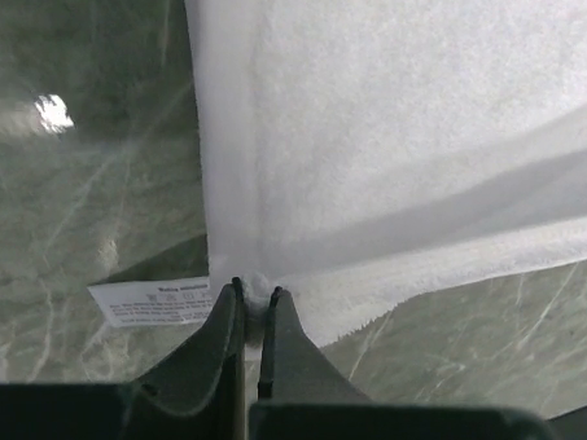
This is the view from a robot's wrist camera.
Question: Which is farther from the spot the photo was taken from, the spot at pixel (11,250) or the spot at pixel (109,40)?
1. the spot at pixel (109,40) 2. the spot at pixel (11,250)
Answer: 2.

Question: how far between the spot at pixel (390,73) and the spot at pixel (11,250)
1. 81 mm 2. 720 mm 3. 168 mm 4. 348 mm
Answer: 3.

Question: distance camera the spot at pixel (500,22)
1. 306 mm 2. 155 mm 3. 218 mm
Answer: 3.

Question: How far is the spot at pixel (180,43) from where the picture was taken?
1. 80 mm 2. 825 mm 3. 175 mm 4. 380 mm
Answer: 3.

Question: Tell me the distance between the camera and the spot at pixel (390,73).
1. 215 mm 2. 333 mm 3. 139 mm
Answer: 1.

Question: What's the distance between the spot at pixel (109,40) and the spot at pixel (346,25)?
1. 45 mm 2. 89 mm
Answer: 2.

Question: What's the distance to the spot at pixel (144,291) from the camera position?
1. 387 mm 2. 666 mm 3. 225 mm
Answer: 3.

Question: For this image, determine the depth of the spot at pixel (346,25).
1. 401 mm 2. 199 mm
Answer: 2.

